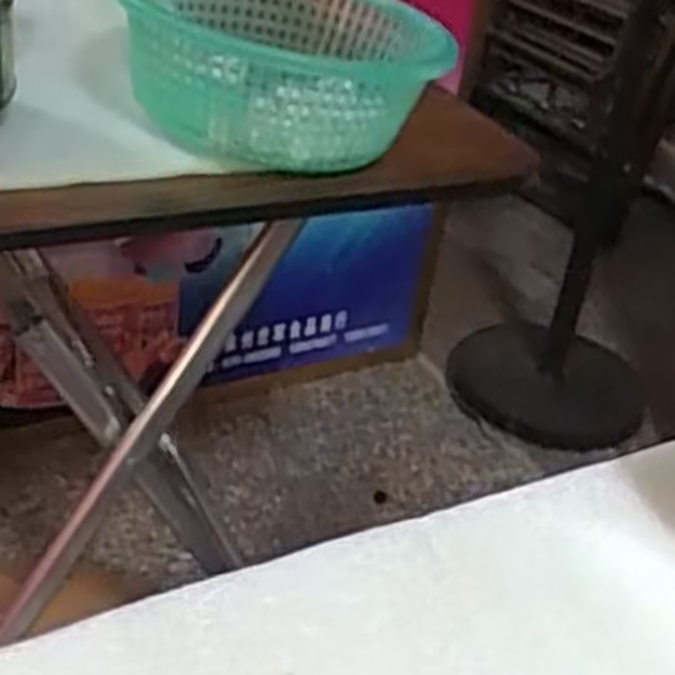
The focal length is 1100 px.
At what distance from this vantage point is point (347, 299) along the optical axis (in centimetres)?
167.7

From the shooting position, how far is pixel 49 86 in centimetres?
77.8

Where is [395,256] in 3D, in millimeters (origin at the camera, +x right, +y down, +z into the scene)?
(87, -121, 1644)

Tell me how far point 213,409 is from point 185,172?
37.99 inches

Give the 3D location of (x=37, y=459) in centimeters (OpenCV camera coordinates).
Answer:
(-41.0, 16.7, 149.1)

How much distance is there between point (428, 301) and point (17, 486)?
32.04 inches

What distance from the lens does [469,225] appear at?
1887 millimetres

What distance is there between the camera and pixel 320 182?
29.29 inches

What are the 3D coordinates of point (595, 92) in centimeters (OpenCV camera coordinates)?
(53.2, -50.6, 226.9)

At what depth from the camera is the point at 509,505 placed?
404mm

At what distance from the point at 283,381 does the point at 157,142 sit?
0.992 m

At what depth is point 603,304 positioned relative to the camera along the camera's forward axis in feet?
6.474

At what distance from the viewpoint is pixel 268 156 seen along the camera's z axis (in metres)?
0.720

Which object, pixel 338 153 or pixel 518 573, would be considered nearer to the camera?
pixel 518 573

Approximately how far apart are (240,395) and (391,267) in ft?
1.000

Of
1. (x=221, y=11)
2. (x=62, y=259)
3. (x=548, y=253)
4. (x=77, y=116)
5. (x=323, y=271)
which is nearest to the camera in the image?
(x=77, y=116)

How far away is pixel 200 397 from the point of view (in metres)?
1.653

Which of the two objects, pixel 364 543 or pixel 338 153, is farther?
pixel 338 153

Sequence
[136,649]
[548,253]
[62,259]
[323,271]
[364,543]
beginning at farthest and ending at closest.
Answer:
[548,253] → [323,271] → [62,259] → [364,543] → [136,649]

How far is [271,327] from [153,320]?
0.209 meters

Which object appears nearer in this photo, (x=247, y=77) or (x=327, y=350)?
(x=247, y=77)

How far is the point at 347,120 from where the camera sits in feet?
2.325

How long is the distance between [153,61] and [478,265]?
127.2 centimetres
